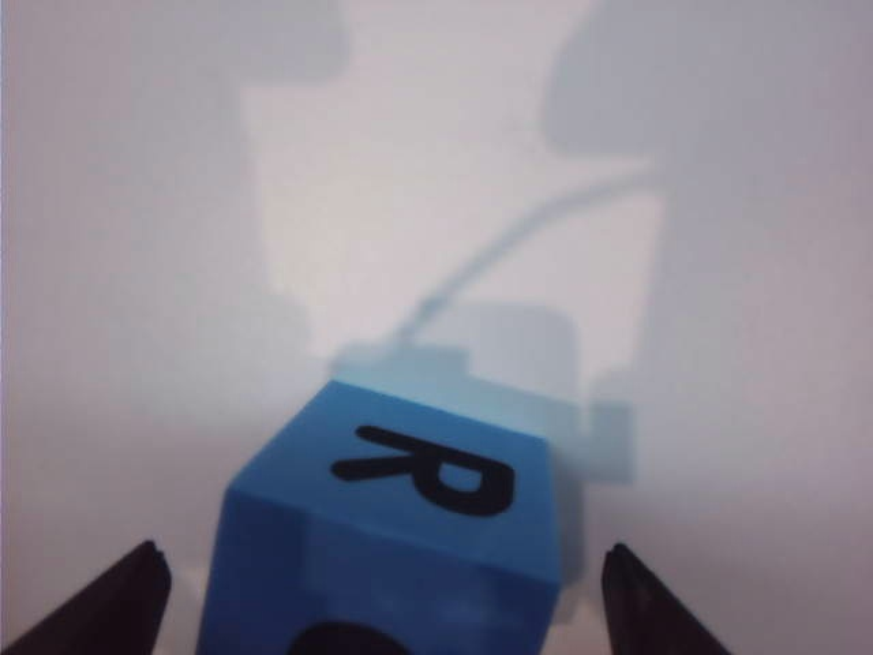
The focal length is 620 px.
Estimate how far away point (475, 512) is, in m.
0.100
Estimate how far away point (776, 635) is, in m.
0.139
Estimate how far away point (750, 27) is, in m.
0.114
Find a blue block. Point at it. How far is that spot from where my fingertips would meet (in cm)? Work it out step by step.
Where the fingertips would meet: pixel (386, 567), depth: about 9.6 cm
Blue block: pixel (389, 524), depth: about 9.2 cm
Forward = object depth - fingertip depth = 9.2 - 9.6 = -0.4 cm
Right of the fingertips: about 0.1 cm
Down from the fingertips: about -0.8 cm
Straight-line distance = sqrt(forward^2 + right^2 + down^2) = sqrt((-0.4)^2 + 0.1^2 + (-0.8)^2) = 0.9 cm
